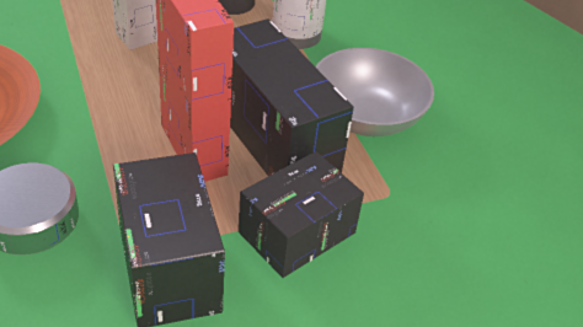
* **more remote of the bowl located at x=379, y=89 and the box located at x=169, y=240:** The bowl.
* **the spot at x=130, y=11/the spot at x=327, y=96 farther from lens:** The spot at x=130, y=11.
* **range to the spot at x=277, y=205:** 63.6 cm.
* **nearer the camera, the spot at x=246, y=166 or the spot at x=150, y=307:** The spot at x=150, y=307.
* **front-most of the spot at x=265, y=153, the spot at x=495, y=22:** The spot at x=265, y=153.
